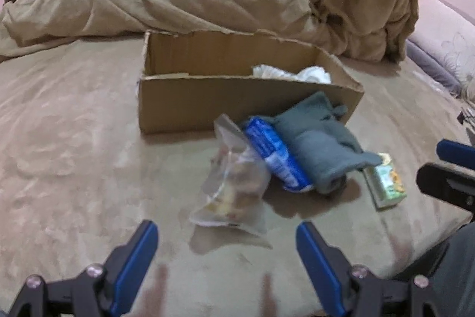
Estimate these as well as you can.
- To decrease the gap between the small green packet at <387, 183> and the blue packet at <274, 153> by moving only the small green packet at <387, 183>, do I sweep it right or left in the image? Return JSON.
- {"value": "left"}
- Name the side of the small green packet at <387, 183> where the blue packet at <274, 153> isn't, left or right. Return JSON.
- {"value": "right"}
